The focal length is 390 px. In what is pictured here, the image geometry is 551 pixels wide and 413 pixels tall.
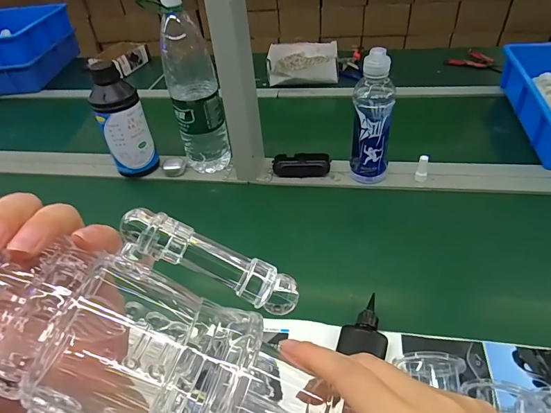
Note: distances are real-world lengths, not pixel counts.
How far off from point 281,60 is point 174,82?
1.846 feet

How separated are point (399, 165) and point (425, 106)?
1.076ft

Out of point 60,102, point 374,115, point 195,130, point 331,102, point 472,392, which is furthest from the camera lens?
point 60,102

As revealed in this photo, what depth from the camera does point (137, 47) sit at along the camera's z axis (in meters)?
1.30

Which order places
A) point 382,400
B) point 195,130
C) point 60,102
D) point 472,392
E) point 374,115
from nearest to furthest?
point 382,400
point 472,392
point 374,115
point 195,130
point 60,102

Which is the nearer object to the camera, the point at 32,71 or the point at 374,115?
the point at 374,115

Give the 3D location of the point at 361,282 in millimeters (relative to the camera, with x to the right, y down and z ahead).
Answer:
(148, 131, 666)

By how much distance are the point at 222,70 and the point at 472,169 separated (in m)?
0.50

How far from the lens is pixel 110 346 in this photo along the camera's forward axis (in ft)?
0.75

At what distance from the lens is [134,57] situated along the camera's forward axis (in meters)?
1.28

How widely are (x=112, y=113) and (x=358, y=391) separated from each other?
0.67 metres

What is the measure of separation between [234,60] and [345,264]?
391mm

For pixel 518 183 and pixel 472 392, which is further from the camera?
pixel 518 183

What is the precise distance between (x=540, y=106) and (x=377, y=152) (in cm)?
33.5

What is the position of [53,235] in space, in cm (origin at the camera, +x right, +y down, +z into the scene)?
(-9.4, 1.3, 16.4)

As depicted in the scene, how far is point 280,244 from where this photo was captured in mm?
775

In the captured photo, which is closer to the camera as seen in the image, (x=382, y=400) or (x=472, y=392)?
(x=382, y=400)

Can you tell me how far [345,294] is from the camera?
2.217 ft

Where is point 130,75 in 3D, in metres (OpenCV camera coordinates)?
(-0.474, -0.430, 1.265)

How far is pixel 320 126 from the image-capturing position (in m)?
1.09

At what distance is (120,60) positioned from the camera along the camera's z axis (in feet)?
4.00

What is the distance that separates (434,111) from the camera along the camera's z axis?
96.6cm

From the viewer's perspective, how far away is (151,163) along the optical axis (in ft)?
2.62
